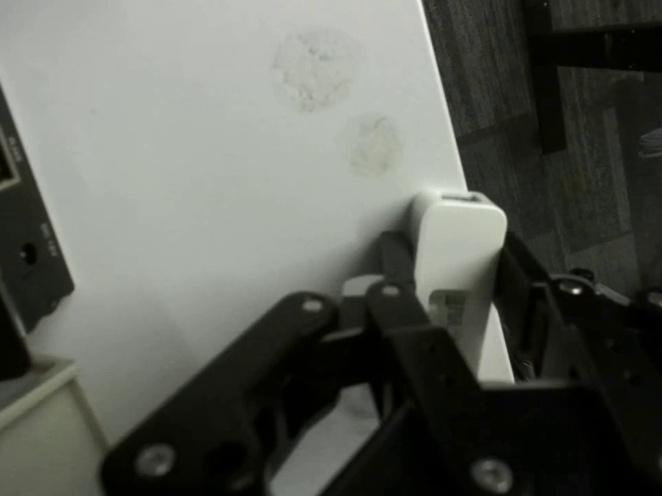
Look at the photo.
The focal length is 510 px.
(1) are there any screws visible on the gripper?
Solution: yes, several of them
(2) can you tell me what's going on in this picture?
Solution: a black gripper is holding a white plastic object near the edge of a white surface. there's a dark device with a small round socket on the left, and a dark grey floor shows past the edge on the right. the surface also has a couple of pale, rough round marks on it.
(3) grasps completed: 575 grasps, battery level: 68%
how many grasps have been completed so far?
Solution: 575 grasps have been completed.
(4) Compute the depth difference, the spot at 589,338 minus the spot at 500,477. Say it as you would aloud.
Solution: Three centimetres.
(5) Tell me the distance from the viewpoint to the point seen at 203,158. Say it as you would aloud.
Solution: Seventeen centimetres.
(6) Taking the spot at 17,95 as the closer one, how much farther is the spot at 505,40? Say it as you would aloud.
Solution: One hundred thirty-two centimetres.
